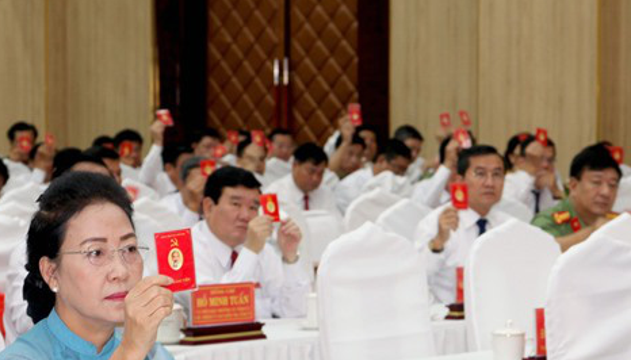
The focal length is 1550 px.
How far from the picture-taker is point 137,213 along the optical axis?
21.2 ft

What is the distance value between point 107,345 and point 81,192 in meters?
0.27

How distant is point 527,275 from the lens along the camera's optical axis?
4.91 m

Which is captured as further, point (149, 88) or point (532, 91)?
point (149, 88)

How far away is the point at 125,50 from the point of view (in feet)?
48.3

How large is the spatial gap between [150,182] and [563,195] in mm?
3250

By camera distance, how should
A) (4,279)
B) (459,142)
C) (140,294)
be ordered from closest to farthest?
(140,294) → (4,279) → (459,142)

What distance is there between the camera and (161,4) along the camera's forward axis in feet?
47.0

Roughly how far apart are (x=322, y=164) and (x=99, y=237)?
637 centimetres

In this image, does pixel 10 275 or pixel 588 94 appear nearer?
pixel 10 275

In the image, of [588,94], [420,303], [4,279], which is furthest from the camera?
[588,94]

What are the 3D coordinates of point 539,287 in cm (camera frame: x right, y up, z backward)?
(72, -34, -493)

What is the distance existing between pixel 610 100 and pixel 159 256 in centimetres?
940

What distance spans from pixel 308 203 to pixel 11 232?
3399 mm

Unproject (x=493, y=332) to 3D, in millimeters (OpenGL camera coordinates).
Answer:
(484, -415, -4210)

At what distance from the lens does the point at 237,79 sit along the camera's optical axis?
14289 mm

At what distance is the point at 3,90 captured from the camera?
15508 mm

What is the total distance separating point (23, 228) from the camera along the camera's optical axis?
5.98 meters

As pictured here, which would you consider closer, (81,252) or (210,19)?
(81,252)

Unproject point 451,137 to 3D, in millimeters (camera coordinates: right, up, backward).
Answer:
(1000, 314, -11397)

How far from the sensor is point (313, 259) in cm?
736

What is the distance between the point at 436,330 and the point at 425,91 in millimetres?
7574

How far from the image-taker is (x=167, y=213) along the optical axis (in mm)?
6616
